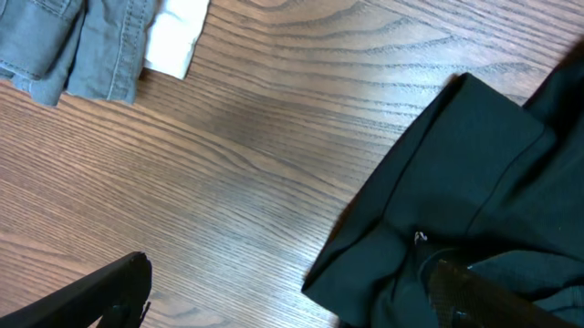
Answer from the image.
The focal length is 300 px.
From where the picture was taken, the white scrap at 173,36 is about 20.0 cm away.
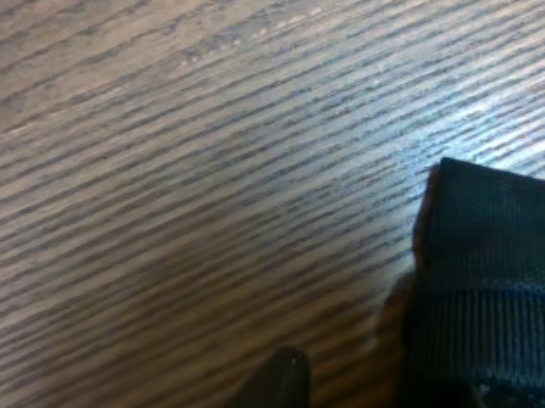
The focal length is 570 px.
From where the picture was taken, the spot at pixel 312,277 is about 11.6 cm away.
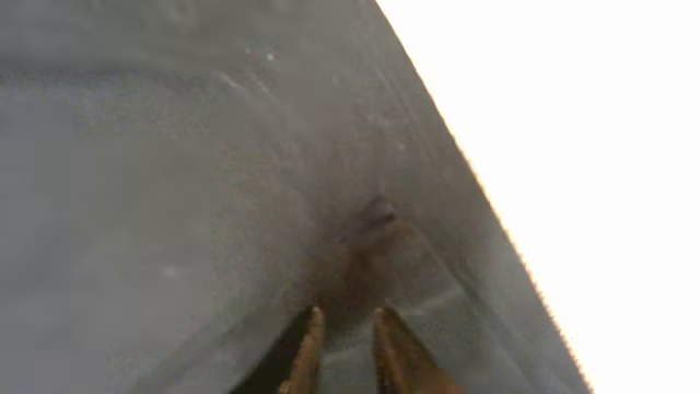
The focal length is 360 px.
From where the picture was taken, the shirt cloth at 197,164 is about 14.3 cm away.
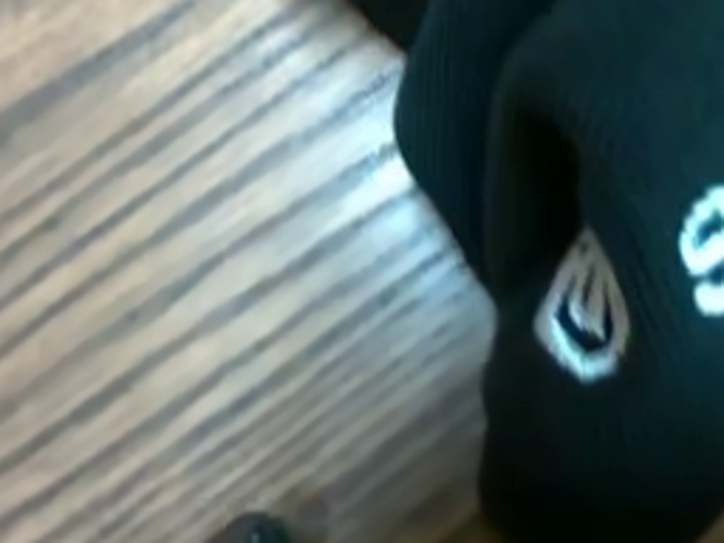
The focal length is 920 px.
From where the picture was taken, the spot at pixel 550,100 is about 6.0 cm away.
